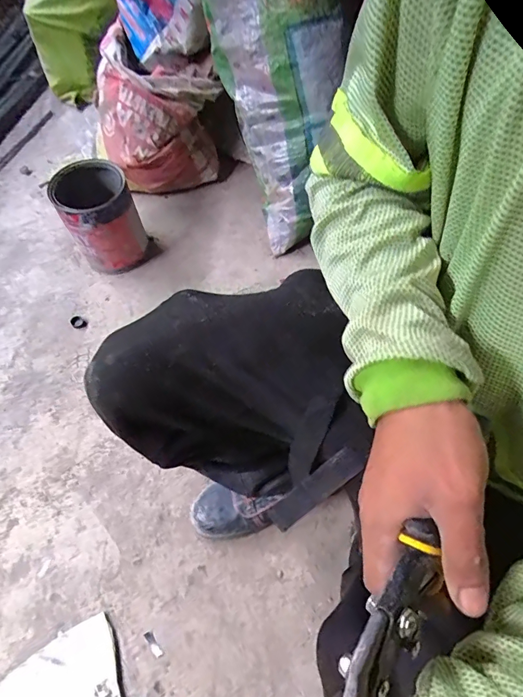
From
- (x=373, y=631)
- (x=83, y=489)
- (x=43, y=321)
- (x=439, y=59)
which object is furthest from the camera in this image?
(x=43, y=321)

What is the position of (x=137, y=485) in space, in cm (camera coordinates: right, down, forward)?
(-23.2, 25.6, 77.5)

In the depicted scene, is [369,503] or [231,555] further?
[231,555]

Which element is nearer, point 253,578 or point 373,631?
point 373,631

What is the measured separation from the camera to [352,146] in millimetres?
310

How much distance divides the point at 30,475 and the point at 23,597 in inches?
8.04

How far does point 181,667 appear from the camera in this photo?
63.7 centimetres

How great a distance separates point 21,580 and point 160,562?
0.234 m

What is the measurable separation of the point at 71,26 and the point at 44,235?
0.596 meters

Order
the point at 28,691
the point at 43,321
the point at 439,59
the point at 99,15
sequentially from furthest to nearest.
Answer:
the point at 99,15, the point at 43,321, the point at 28,691, the point at 439,59

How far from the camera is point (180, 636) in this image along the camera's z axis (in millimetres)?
655

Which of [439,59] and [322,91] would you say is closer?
[439,59]

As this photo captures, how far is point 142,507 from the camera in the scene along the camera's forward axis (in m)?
0.751

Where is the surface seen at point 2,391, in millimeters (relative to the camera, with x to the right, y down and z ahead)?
(-543, 90, 871)

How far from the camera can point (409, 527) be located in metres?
0.228

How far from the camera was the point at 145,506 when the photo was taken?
0.753 meters

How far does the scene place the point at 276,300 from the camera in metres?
0.478

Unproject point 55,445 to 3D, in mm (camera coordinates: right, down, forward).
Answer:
(-402, 189, 813)

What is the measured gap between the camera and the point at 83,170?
2.843 feet

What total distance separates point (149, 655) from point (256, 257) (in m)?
0.805

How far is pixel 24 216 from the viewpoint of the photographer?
1.099 meters

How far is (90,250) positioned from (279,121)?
0.502 m

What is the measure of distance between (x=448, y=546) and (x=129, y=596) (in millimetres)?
640
